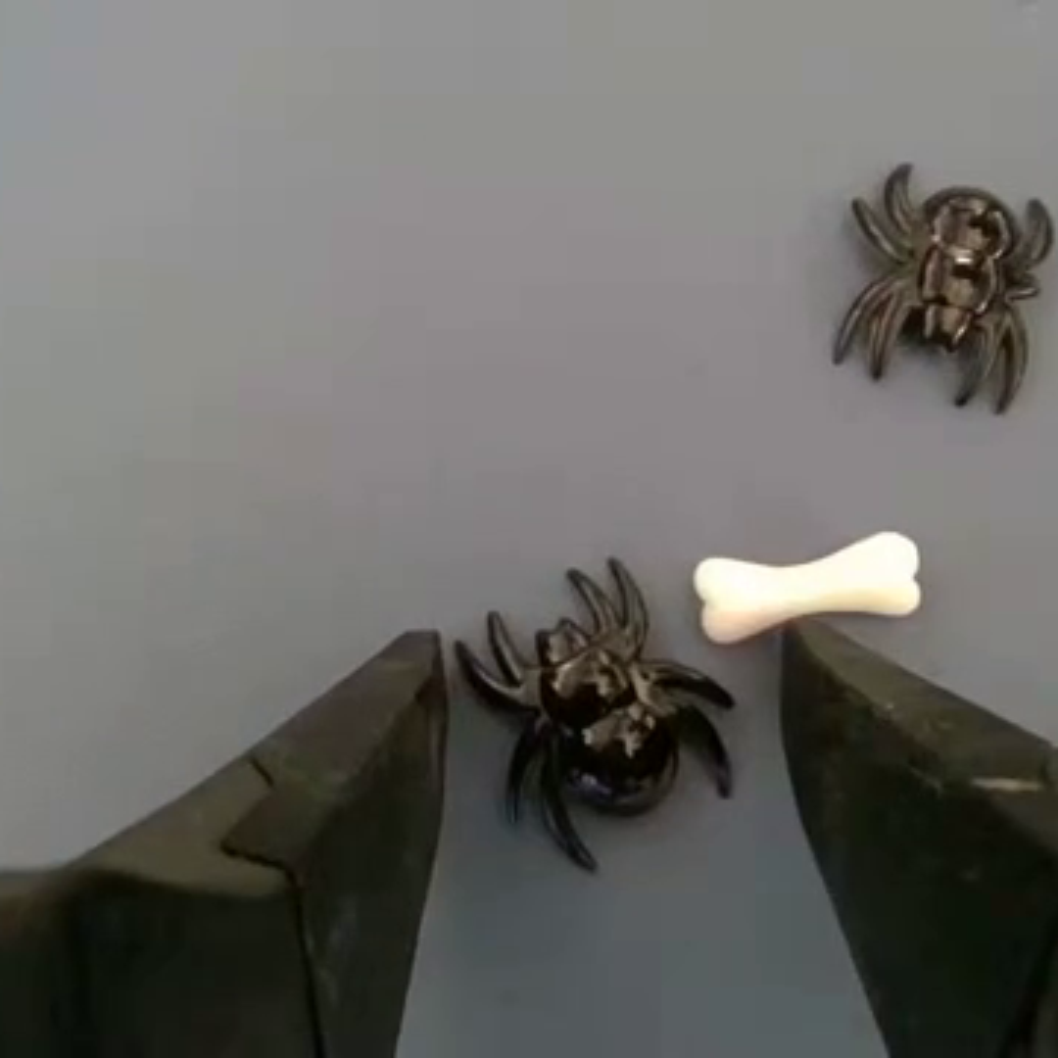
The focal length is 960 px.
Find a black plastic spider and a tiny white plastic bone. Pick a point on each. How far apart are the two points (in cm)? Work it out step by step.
Black plastic spider: at (601, 700), depth ≈ 10.7 cm
Tiny white plastic bone: at (856, 583), depth ≈ 10.9 cm
Gap in the image plane ≈ 3.2 cm
Depth gap = 10.9 − 10.7 = 0.2 cm
Total distance = √(gap in the image plane² + depth gap²) = √(3.2² + 0.2²) = 3.2 cm
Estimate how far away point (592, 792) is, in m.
0.105
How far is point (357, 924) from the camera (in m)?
0.071
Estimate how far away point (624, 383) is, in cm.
11.6
